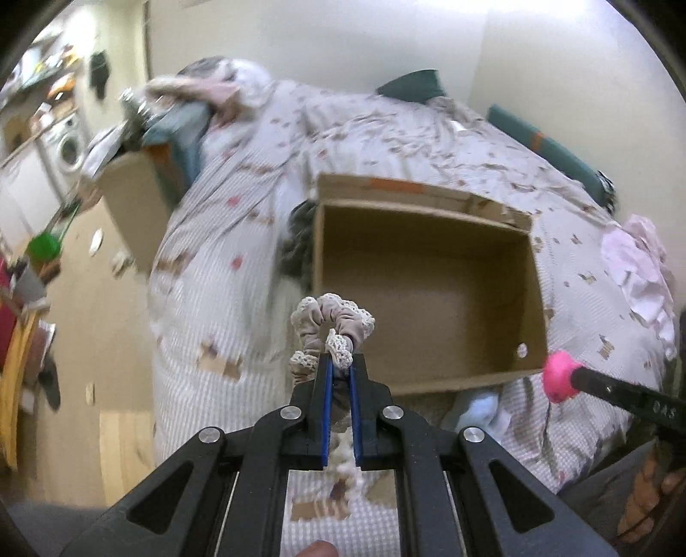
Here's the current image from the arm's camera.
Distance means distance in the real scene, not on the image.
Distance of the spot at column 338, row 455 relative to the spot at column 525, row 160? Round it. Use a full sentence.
Taking depth into account, the spot at column 525, row 160 and the spot at column 338, row 455 are 137 cm apart.
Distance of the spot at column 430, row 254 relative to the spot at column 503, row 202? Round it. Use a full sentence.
Taking depth into account, the spot at column 503, row 202 and the spot at column 430, row 254 are 49 cm apart.
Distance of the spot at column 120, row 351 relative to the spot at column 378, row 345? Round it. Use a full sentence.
Taking depth into account, the spot at column 378, row 345 and the spot at column 120, row 351 are 105 cm apart.
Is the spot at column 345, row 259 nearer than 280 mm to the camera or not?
no
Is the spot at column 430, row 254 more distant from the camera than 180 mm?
yes
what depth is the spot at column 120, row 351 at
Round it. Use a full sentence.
Relative to the camera, the spot at column 120, row 351 sits at a depth of 77 cm.
